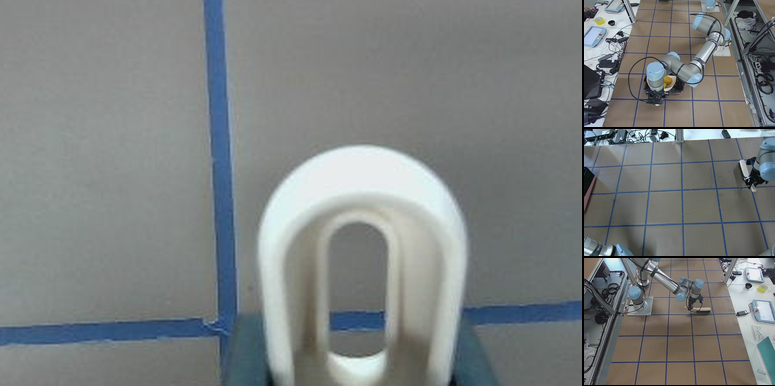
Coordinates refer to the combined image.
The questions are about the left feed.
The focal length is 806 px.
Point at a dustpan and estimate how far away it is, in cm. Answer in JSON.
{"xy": [365, 181], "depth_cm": 11.8}
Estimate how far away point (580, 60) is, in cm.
42.5
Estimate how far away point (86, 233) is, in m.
0.415
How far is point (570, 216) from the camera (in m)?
0.425
